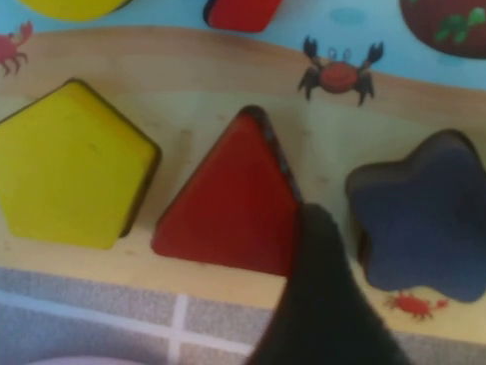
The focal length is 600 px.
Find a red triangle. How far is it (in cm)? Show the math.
Position in the image: (234, 215)
Endpoints: (220, 264), (245, 109)
Apparent size = √((245 - 220)² + (264 - 109)²) = 157 px
Real size ≈ 3.5 cm
Distance from the camera = focal length · real size / apparent size = 600 · 3.5 / 157 = 13.4 cm
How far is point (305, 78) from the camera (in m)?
0.12
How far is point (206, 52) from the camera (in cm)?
12.4
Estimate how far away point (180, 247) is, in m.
0.13
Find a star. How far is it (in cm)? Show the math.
Position in the image: (439, 219)
Endpoints: (410, 154), (475, 300)
Apparent size = √((475 - 410)² + (300 - 154)²) = 160 px
Real size ≈ 3.3 cm
Distance from the camera = focal length · real size / apparent size = 600 · 3.3 / 160 = 12.4 cm
